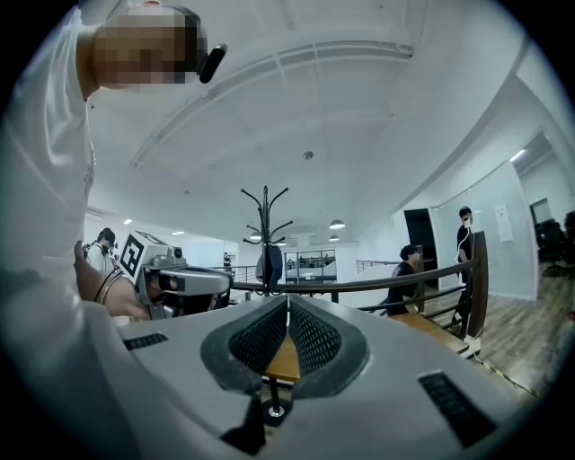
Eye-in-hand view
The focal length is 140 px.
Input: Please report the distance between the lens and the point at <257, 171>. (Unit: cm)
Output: That's 336.6 cm.
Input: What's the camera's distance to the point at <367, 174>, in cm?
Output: Estimated at 349.0 cm.
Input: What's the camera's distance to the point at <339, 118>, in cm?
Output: That's 202.6 cm.
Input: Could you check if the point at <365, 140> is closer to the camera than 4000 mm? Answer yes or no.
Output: yes
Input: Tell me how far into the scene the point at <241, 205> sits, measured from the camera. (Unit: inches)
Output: Roughly 189.2 in from the viewpoint.
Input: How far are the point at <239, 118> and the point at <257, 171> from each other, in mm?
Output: 1470 mm
